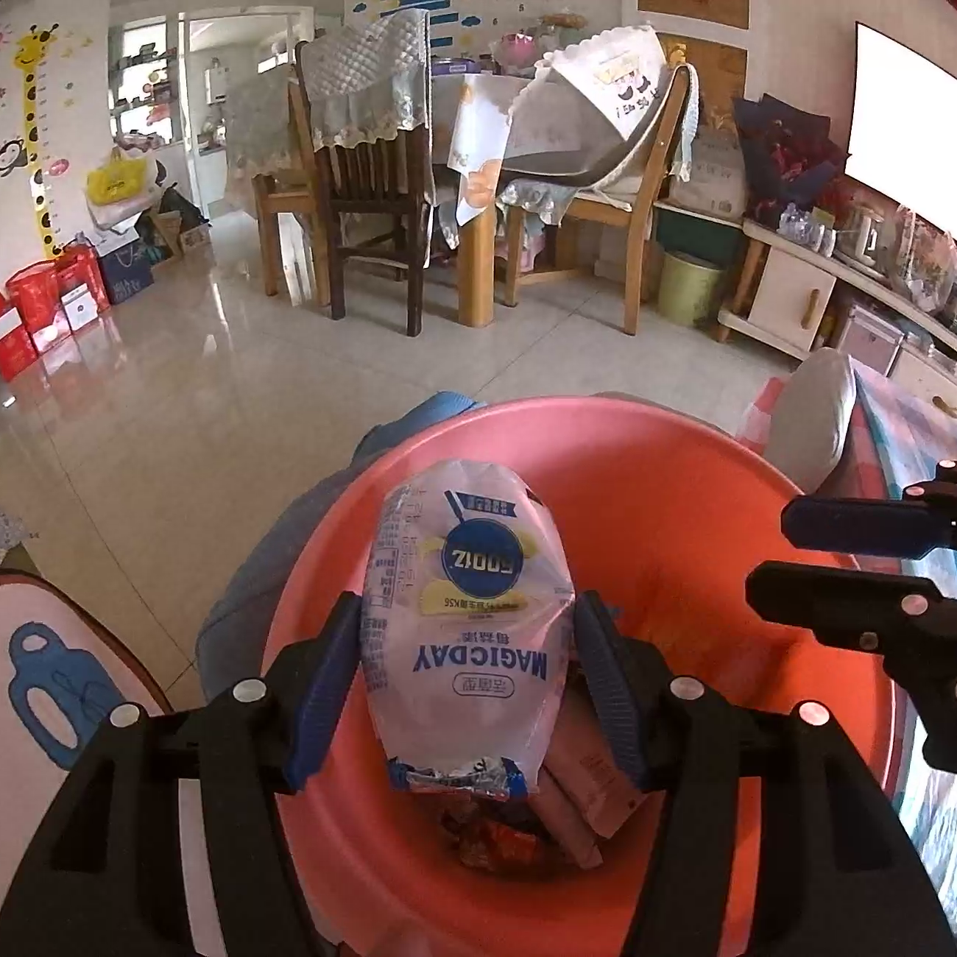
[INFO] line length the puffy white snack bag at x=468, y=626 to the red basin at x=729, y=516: 0.142 m
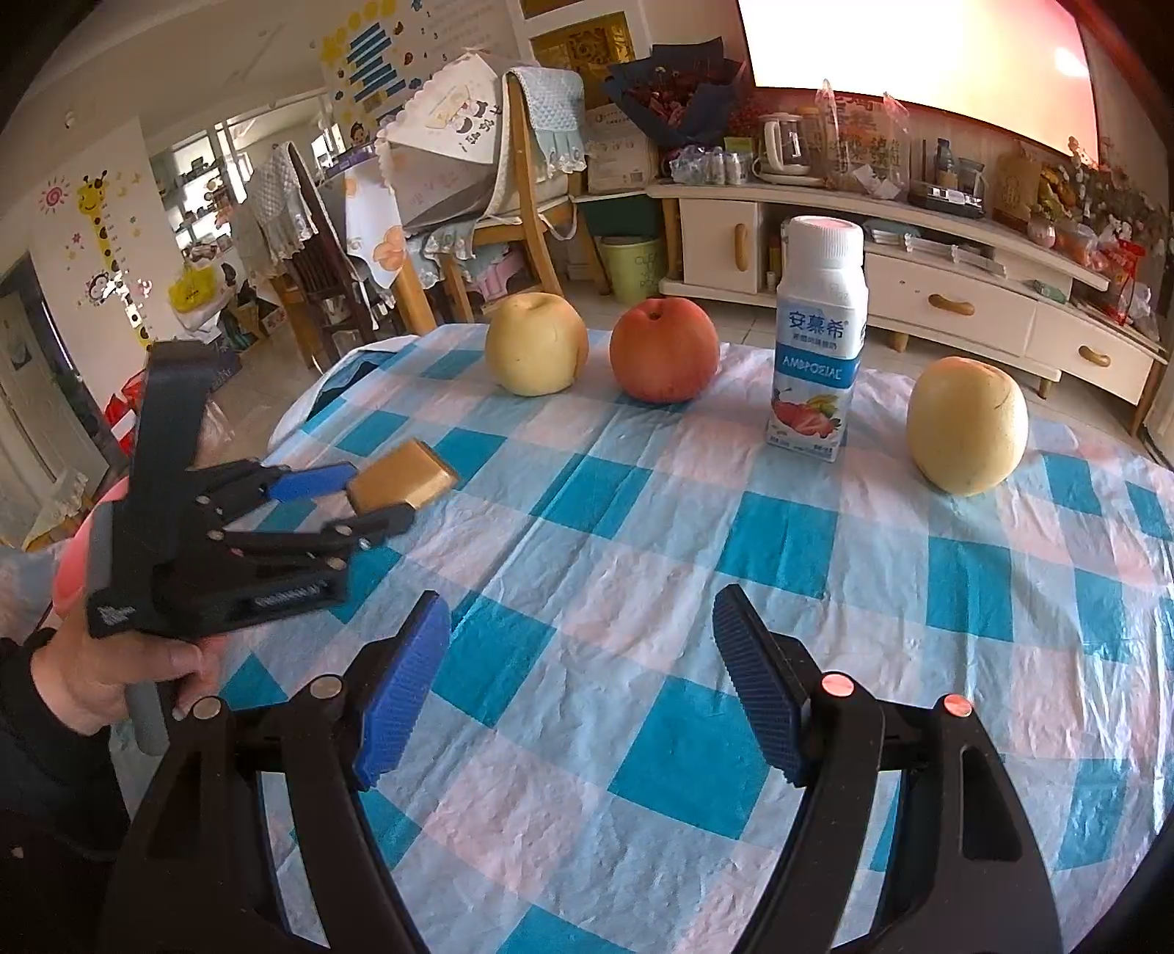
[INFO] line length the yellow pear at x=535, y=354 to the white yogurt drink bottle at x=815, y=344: 0.188 m
